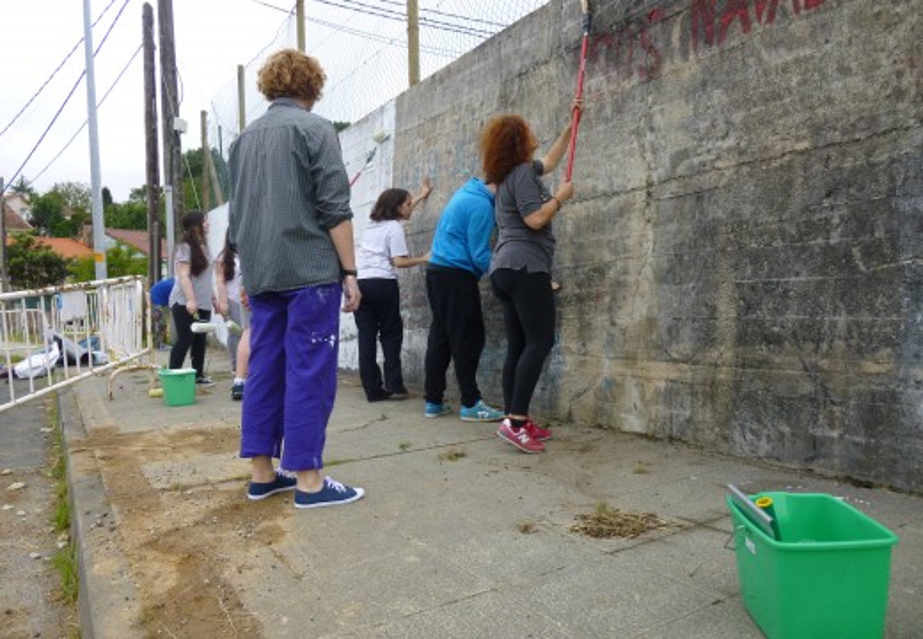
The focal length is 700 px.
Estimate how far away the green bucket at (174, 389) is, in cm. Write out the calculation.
Edge pixels: (176, 369), (176, 406)
Actual size ≈ 28.8 cm
Size in pixels = 406 − 369 = 37 px
Distance = focal length × actual size ÷ size in pixels = 700 × 28.8 ÷ 37 = 544.9 cm
